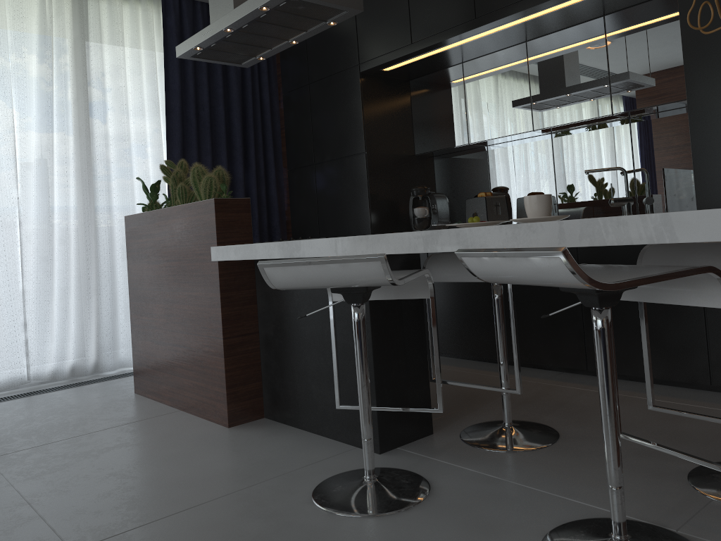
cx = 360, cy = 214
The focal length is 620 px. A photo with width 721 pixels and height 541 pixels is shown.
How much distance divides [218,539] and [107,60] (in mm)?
3453

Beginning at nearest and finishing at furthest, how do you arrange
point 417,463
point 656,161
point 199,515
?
point 199,515 → point 417,463 → point 656,161

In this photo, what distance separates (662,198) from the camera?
338 cm

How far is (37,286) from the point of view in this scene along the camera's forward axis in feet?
12.4

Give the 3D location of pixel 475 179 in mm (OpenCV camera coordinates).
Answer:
(802, -244, 4334)

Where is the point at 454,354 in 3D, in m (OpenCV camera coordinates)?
(0.56, 0.83, 3.70)

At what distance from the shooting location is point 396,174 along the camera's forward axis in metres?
4.36

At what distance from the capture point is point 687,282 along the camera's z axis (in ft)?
4.62

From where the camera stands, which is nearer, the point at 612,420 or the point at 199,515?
the point at 612,420

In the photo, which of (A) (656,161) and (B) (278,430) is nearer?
(B) (278,430)

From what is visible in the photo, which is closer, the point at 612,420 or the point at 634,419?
the point at 612,420

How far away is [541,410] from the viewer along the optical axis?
2536mm

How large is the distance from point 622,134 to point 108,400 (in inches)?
125

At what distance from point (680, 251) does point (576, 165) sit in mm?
2154

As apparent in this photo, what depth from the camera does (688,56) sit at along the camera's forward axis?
2.62m

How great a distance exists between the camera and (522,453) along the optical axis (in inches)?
81.6

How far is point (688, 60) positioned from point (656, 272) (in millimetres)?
1733

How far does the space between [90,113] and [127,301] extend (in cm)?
125

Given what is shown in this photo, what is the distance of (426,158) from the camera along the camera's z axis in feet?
15.0

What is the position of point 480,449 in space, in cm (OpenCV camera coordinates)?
(41, 80, 213)

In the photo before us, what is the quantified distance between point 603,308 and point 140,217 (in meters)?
2.51

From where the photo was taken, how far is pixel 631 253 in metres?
2.83

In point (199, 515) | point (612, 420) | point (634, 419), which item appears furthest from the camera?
point (634, 419)
